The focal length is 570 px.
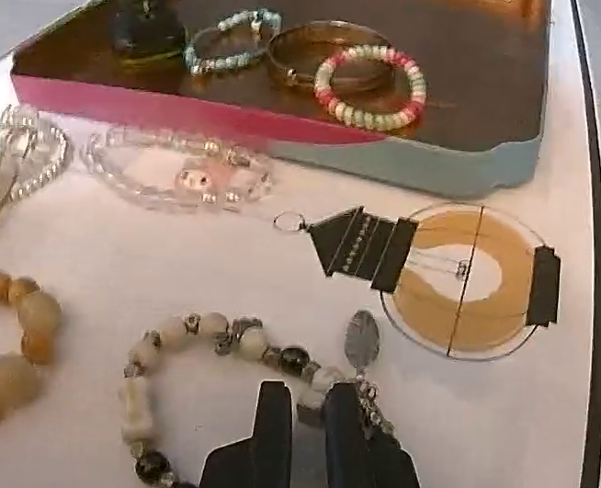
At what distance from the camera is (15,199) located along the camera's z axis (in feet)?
0.637

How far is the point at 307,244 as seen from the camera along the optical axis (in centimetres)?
17.6

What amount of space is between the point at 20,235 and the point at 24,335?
50 millimetres

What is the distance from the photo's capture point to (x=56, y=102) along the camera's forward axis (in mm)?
234

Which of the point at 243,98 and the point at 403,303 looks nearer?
the point at 403,303

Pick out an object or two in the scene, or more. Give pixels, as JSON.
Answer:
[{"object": "cream-and-black beaded bracelet", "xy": [199, 391]}, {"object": "black-and-white bracelet", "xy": [153, 364]}]

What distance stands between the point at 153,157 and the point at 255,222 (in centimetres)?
5.6

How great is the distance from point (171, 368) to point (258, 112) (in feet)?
0.323

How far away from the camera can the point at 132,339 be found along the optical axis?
0.490ft

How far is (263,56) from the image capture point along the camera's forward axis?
27.1 cm

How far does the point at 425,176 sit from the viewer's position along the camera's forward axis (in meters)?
0.187

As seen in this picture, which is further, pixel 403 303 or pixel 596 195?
pixel 596 195

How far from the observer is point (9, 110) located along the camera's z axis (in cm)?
24.2

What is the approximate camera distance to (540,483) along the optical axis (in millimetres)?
117

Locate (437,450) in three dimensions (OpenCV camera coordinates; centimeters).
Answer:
(3.2, 4.9, 12.5)

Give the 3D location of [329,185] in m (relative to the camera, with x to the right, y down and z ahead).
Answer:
(0.010, -0.020, 0.197)

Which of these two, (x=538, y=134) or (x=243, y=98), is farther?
(x=243, y=98)

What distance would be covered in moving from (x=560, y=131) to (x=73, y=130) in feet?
0.692
